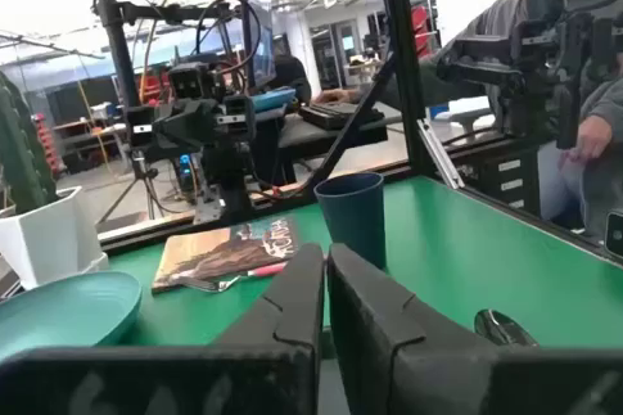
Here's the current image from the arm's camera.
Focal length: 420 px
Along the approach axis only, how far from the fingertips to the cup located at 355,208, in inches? 13.2 inches
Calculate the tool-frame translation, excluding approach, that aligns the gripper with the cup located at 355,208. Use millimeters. Right: 65 millimeters / down: 126 millimeters
